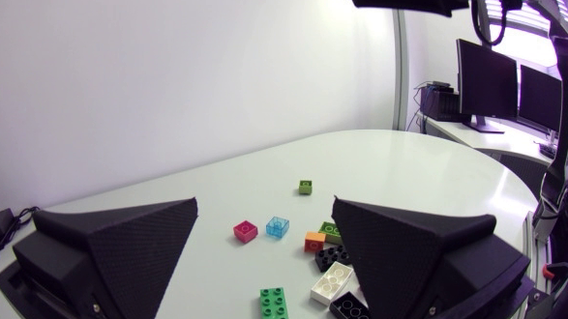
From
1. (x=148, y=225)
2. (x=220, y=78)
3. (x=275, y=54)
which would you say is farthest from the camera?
(x=275, y=54)

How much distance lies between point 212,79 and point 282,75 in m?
0.27

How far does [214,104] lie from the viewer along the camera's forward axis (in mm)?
658

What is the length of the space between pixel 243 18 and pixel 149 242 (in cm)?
74.4

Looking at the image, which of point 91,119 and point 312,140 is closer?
point 91,119

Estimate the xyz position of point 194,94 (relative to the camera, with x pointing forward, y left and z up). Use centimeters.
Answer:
(60.6, 27.1, 19.7)

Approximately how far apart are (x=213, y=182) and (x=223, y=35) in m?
0.46

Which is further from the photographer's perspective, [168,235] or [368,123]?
[368,123]

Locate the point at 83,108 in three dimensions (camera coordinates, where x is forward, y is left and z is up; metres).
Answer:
(0.405, 0.548, 0.132)

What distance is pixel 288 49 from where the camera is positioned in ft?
2.49

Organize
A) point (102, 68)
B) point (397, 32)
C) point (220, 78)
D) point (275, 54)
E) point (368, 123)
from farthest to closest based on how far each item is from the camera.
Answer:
1. point (368, 123)
2. point (397, 32)
3. point (275, 54)
4. point (220, 78)
5. point (102, 68)

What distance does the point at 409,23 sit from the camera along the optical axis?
135.3 centimetres

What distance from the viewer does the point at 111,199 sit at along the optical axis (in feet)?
1.53

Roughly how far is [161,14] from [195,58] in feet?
0.59

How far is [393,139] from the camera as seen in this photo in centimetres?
86.2

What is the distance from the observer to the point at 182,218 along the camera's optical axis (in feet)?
0.31

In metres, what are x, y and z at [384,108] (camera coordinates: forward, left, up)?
(1.276, -0.648, 0.312)

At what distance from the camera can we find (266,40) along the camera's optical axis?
69.2cm

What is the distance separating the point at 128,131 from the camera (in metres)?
0.51

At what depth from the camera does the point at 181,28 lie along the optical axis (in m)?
0.51

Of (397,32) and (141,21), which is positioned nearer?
(141,21)

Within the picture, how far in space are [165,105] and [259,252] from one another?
48.9 centimetres

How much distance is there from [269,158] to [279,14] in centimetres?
52.8
